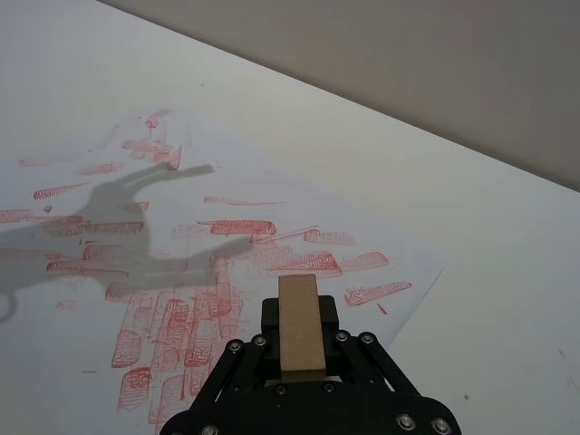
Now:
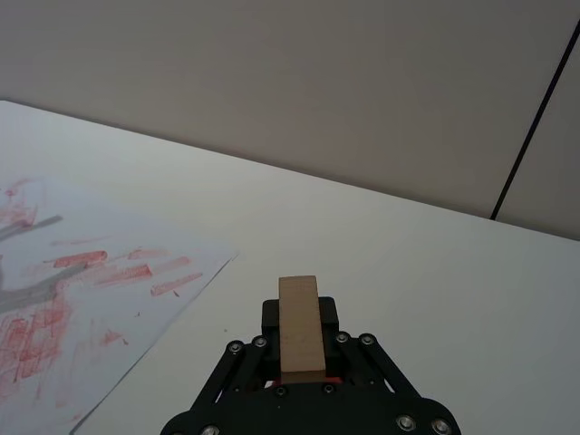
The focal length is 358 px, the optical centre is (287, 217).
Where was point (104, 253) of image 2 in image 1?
[272, 225]
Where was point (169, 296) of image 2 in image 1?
[373, 311]
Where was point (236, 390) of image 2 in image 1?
on the gripper
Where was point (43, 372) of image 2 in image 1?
hidden
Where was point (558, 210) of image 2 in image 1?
out of view
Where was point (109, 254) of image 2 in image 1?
[277, 227]
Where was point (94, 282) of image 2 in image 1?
[266, 266]
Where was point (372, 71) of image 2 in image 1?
out of view
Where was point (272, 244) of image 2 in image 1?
[498, 258]
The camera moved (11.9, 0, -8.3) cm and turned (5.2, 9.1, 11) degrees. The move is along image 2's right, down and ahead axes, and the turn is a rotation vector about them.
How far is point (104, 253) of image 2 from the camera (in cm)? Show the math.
In image 1: (272, 225)
Lens distortion: small
Without the rotation = (272, 225) rotated by (-5.2, -9.1, -11) degrees = (219, 266)
Shift in x = 219 - 104 = 115 px
Pixels from centre = 219 - 287 = -68 px
Depth = (focal length * move right - pixels from centre * move ahead) / shift = (358 * 11.9 - (-68) * (-8.3)) / 115 = (4260.2 - 564.4) / 115 = 3695.8 / 115 = 32.1 cm
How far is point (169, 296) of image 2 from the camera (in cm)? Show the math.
In image 1: (373, 311)
Lens distortion: small
Without the rotation = (373, 311) rotated by (-5.2, -9.1, -11) degrees = (336, 330)
Shift in x = 336 - 169 = 167 px
Pixels from centre = 336 - 287 = 49 px
Depth = (focal length * move right - pixels from centre * move ahead) / shift = (358 * 11.9 - 49 * (-8.3)) / 167 = (4260.2 - (-406.7)) / 167 = 4666.9 / 167 = 27.9 cm
